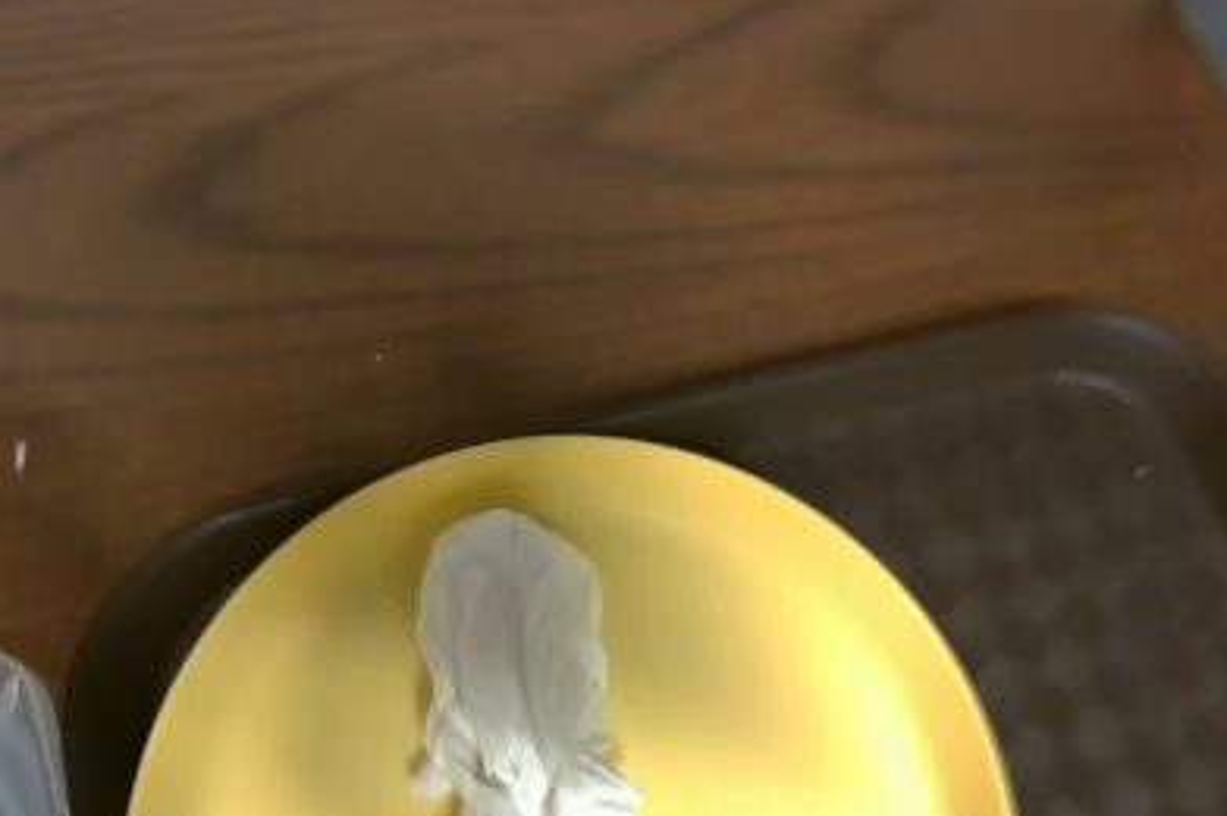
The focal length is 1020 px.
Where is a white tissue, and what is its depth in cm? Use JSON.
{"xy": [519, 739], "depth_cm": 21.1}
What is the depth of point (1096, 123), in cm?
30.3
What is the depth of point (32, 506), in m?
0.252
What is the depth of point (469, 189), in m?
0.286
